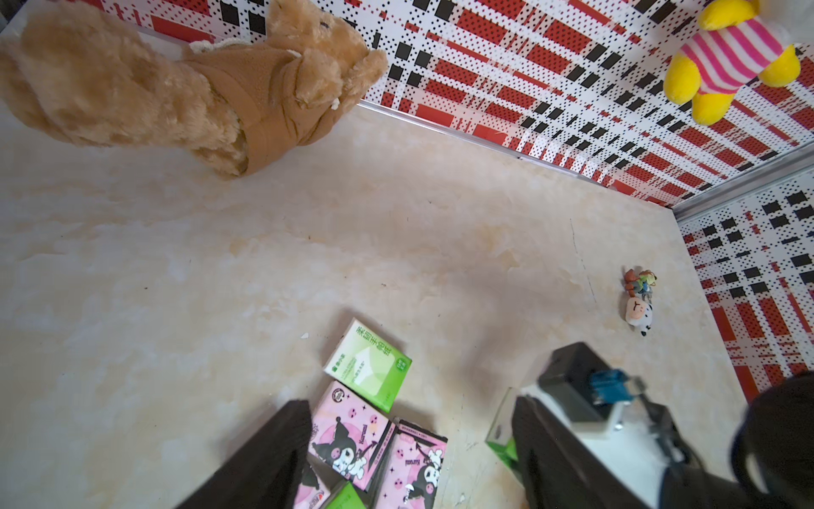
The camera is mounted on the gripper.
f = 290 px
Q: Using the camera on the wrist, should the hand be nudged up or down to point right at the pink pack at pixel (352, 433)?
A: Down
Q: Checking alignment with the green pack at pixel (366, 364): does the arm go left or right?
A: Left
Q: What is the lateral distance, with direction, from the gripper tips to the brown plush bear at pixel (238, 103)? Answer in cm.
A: Left 14.4 centimetres
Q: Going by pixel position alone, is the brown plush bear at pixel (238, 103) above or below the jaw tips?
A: Above
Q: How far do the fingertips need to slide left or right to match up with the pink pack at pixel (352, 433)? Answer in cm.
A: Left 5.2 centimetres
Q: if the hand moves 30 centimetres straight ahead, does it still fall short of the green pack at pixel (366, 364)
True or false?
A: False
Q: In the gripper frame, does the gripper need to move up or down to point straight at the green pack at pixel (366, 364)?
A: Down
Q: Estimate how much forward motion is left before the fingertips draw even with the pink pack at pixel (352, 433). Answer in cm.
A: 9.5 centimetres
